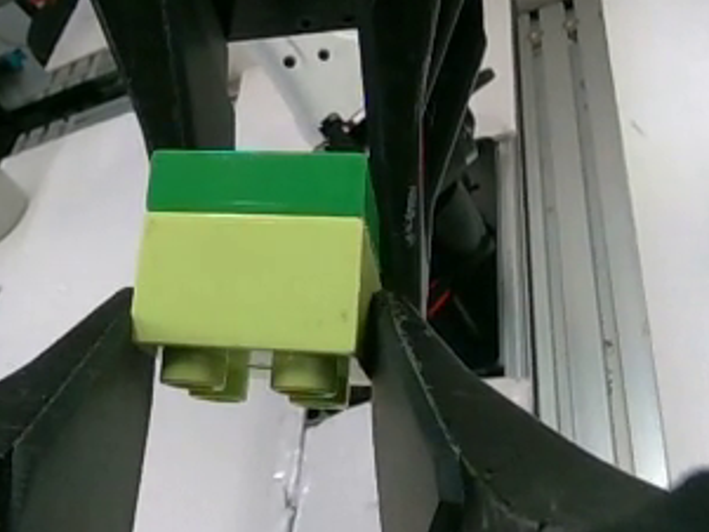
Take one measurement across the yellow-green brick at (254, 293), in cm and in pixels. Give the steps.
Physical size ~ 1.9 cm
Endpoints: (253, 349), (257, 215)
Size in the image = sqrt((257 - 253)**2 + (349 - 215)**2) = 134 px
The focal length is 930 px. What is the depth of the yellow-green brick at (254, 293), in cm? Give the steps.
Distance from the camera = focal length * physical size / size in the image = 930 * 1.9 / 134 = 13.2 cm
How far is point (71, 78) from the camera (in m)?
1.131
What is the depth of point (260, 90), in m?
0.872
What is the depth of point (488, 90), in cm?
70.4
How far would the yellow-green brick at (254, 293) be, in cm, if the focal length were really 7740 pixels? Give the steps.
Distance from the camera = focal length * physical size / size in the image = 7740 * 1.9 / 134 = 109.7 cm
